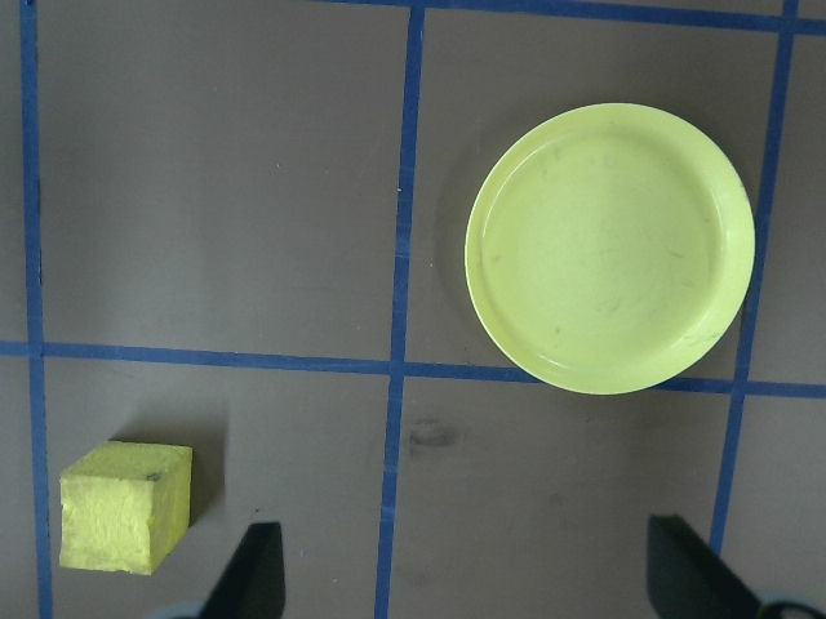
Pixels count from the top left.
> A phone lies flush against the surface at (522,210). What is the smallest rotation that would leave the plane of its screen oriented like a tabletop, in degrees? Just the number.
2
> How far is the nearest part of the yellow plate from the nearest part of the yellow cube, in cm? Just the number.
21.6
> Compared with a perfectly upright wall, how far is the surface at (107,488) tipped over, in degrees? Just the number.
88
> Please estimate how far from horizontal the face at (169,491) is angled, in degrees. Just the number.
87
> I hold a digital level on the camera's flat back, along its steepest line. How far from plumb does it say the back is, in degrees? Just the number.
81
